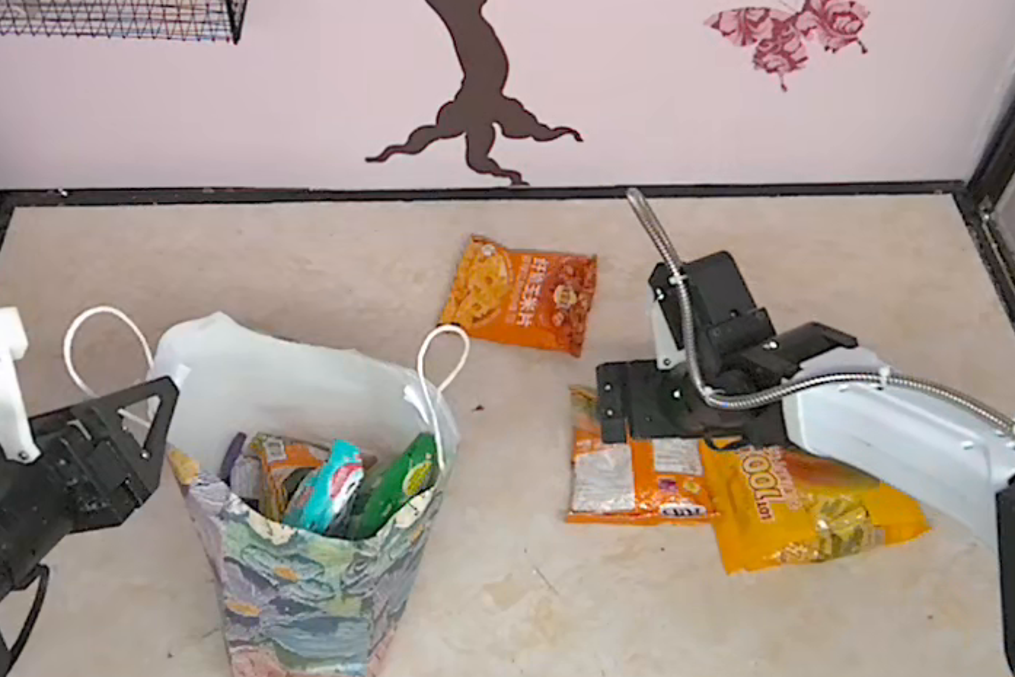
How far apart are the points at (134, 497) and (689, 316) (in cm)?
39.6
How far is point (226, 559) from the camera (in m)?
0.721
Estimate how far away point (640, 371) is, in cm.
86.6
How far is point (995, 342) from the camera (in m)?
1.111
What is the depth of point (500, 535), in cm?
96.7
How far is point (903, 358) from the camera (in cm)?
109.1
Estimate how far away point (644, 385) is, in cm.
86.5
